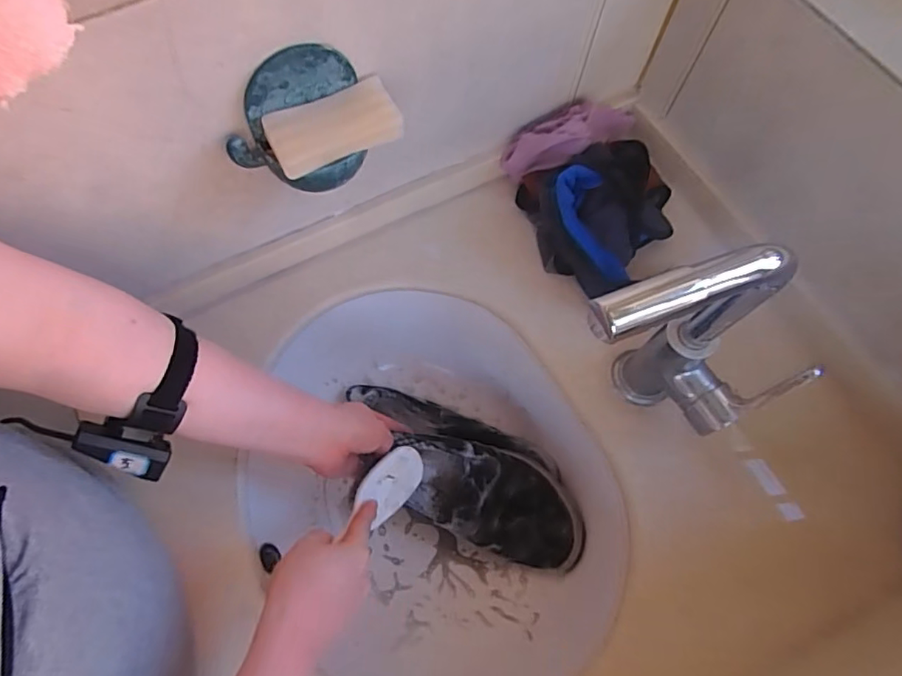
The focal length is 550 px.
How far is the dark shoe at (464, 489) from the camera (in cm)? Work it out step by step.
Opposite edges: (346, 399), (577, 507)
Real size parallel to the image plane ~ 28.4 cm
Size in the image = sqrt((577 - 346)**2 + (507 - 399)**2) = 255 px
Depth = focal length * real size / size in the image = 550 * 28.4 / 255 = 61.3 cm
